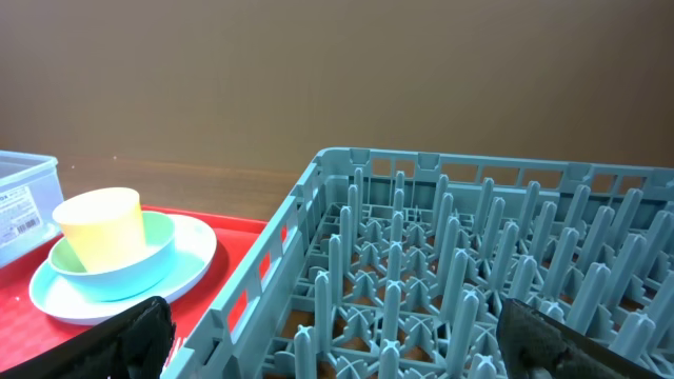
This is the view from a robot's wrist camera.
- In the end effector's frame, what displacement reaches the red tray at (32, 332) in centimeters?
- 28.0 centimeters to the left; 18.0 centimeters down; 15.6 centimeters forward.
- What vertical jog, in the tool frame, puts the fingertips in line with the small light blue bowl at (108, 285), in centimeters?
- 14.5 centimeters down.
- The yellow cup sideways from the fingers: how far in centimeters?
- 22.8 centimeters to the left.
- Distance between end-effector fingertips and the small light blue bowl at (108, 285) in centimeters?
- 31.3 centimeters.
